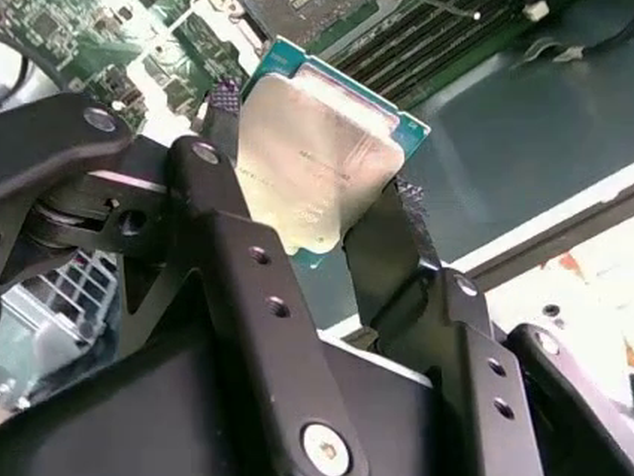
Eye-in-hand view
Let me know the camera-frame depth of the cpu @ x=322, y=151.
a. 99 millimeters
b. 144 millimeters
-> b
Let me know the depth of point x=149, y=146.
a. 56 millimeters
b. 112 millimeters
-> b
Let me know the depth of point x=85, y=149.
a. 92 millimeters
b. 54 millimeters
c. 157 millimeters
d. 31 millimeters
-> a
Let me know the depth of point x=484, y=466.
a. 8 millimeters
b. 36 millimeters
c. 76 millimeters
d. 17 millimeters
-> c
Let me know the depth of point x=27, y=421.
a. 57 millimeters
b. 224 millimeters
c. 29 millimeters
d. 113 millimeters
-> a
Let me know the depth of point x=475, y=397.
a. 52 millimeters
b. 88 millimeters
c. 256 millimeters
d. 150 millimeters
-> b
